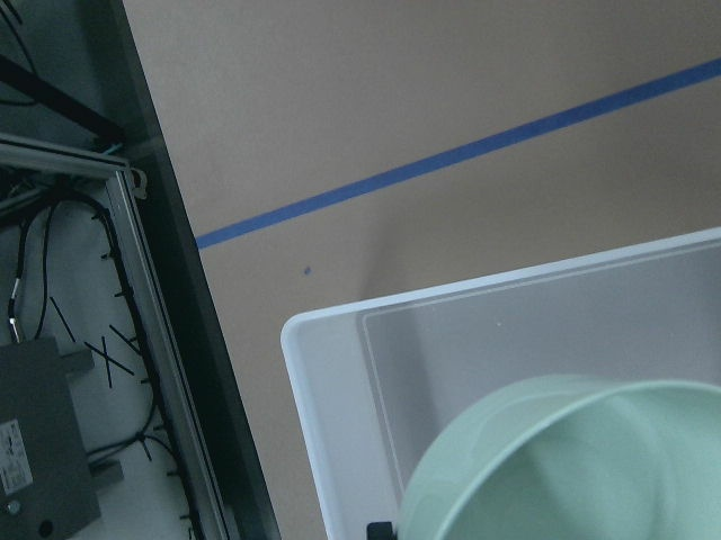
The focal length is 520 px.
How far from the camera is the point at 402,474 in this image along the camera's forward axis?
36.7 centimetres

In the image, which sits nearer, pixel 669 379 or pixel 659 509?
pixel 659 509

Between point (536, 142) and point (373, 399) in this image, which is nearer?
point (536, 142)

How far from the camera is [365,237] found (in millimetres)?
365

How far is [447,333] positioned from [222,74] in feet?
0.81

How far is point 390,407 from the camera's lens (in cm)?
36.7

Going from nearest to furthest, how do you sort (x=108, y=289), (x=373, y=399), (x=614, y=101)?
1. (x=614, y=101)
2. (x=373, y=399)
3. (x=108, y=289)

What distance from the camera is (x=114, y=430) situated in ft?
4.14

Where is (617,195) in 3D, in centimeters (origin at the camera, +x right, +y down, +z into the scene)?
(15.7, -4.8, 32.1)

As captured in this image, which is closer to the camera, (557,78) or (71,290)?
(557,78)

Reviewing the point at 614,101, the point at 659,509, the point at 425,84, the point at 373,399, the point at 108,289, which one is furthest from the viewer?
the point at 108,289

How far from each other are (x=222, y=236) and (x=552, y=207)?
0.768 ft

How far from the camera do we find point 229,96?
1.262ft

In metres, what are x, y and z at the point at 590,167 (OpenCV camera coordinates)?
(0.142, -0.066, 0.324)

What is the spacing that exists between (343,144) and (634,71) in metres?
0.19

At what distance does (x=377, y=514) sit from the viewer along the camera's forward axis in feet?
1.22

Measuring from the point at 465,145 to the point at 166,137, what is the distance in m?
0.23

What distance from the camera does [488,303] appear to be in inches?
13.55

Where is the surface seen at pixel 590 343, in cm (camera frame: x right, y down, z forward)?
(14.4, 4.4, 32.9)

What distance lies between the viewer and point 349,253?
369 mm

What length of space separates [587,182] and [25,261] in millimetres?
1393

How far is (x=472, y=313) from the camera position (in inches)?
13.67

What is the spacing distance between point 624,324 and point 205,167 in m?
0.31
